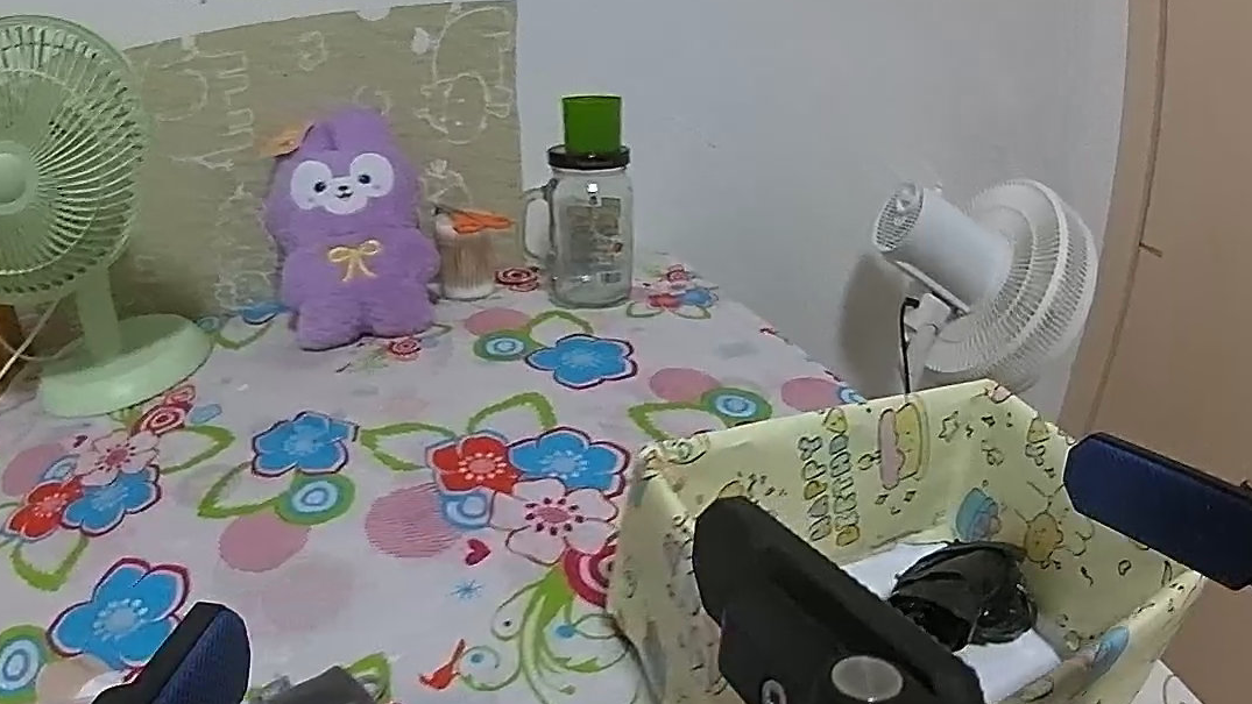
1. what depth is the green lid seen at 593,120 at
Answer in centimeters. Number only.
57.6
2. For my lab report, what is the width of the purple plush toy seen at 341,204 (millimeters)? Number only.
127
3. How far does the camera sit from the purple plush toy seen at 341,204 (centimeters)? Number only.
57.8
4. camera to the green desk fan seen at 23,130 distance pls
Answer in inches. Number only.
14.3
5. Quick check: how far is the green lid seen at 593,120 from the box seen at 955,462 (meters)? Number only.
0.410
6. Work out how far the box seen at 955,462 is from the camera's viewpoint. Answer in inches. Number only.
12.3
